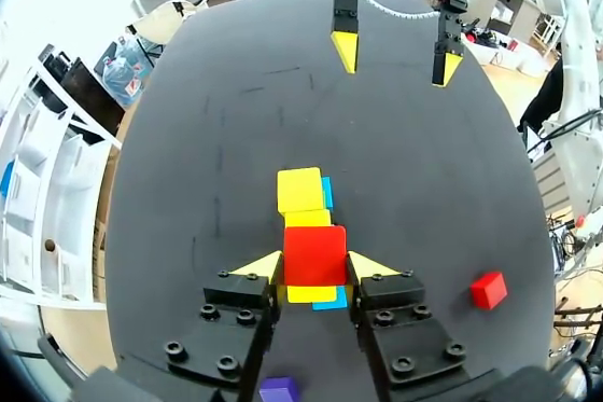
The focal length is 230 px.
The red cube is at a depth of four inches.
